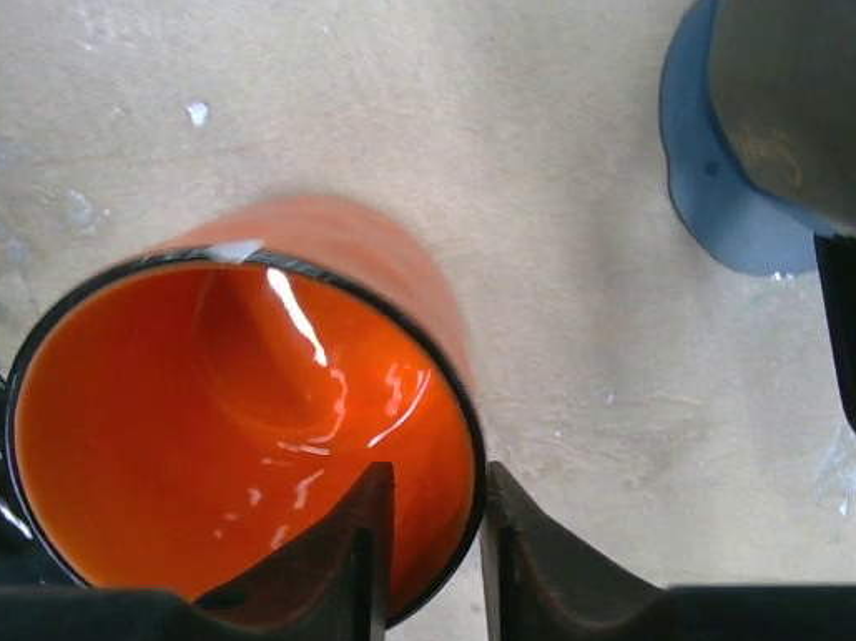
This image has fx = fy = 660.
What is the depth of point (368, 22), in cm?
16.3
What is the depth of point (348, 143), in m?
0.175
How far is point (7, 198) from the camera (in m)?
0.181
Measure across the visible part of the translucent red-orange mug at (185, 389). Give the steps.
Physical size ≈ 8.1 cm
Opposite edges: (13, 369), (477, 423)
Size in the image = √((477 − 13)² + (423 − 369)²) = 467 px
